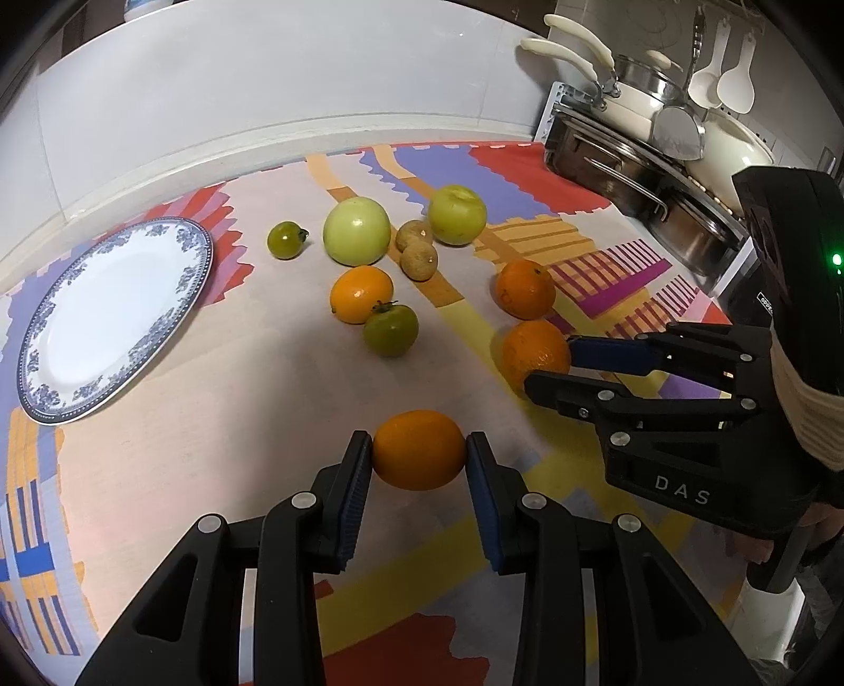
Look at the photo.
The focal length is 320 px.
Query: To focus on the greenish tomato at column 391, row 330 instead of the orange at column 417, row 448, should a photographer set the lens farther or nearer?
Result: farther
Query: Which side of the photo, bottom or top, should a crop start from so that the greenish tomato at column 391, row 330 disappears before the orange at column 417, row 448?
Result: top
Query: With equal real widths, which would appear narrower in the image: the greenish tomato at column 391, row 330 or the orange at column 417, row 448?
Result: the greenish tomato
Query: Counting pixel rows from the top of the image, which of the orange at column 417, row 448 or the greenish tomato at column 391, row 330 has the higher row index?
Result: the orange
